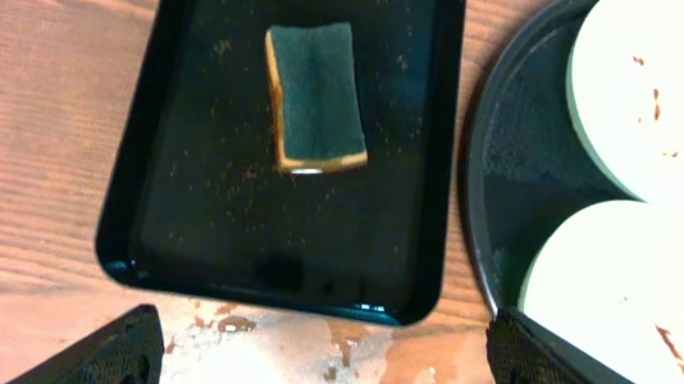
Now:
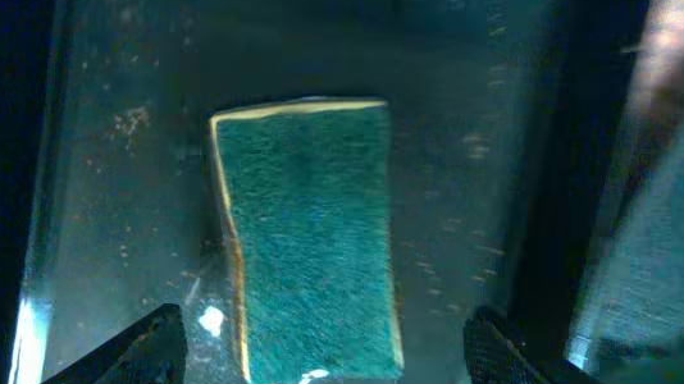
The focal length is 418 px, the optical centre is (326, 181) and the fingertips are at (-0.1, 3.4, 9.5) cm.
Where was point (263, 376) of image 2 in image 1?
[292, 152]
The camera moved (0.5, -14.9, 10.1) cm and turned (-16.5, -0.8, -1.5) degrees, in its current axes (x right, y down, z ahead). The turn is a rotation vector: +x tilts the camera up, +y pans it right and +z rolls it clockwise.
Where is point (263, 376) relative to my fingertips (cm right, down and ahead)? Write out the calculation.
Same point in image 1: (292, 152)
Lens distortion: small
With the camera's turn undone = (292, 152) rotated by (16.5, 0.8, 1.5) degrees = (298, 24)
Parallax in y = 24 - 376 = -352 px
Pixels from centre = 24 - 181 = -157 px
Depth = (focal length * move down - pixels from centre * move ahead) / parallax = (418 * (-14.9) - (-157) * 10.1) / (-352) = (-6228.2 - (-1585.7)) / (-352) = -4642.5 / (-352) = 13.2 cm
Right of the camera = (x - centre x) * depth / focal length = (263 - 326) * 13.2 / 418 = -2.0 cm
Down from the camera = (y - centre y) * depth / focal length = (376 - 181) * 13.2 / 418 = 6.2 cm
Offset = (right, down, depth) - fingertips = (-2.0, 6.2, 13.2) - (-0.1, 3.4, 9.5) = (-1.9, 2.8, 3.7) cm
Between the fingers? no
